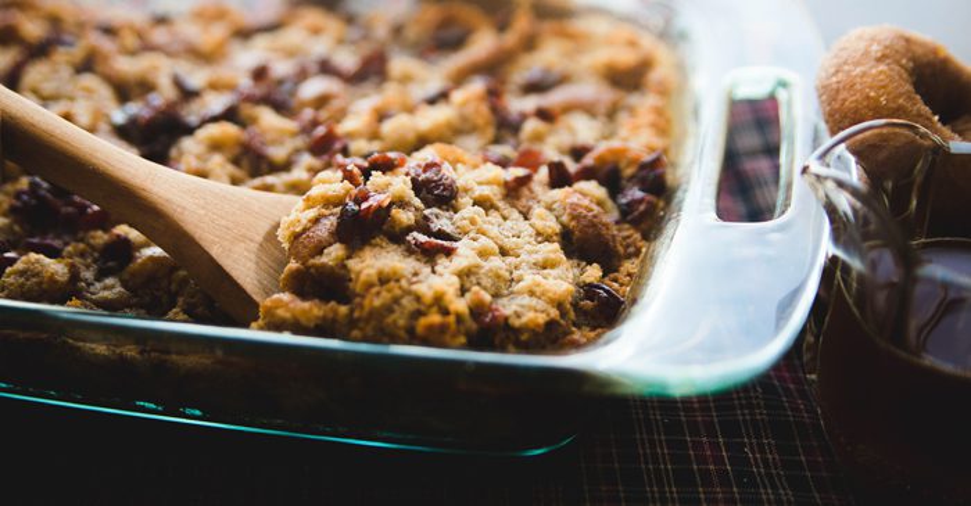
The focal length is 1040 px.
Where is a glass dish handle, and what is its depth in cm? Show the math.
Position in the image: (731, 264)
Edges: (681, 394), (801, 78)
Apparent span = √((801 - 681)² + (394 - 78)²) = 338 px
Physical span ≈ 9.5 cm
Depth = focal length · physical span / apparent span = 1040 · 9.5 / 338 = 29.2 cm
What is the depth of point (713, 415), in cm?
33.4
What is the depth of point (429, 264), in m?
0.298
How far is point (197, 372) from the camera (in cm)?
29.6
